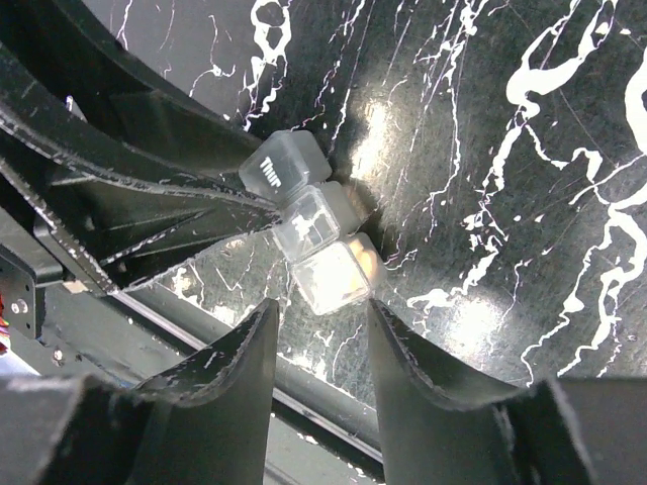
additional distance the spot at pixel (439, 271) beyond the spot at pixel (134, 172): 5 cm
the spot at pixel (118, 178) distance to camera: 13 cm
distance from camera to the spot at pixel (4, 340): 39 cm
the spot at pixel (117, 126) camera depth: 18 cm
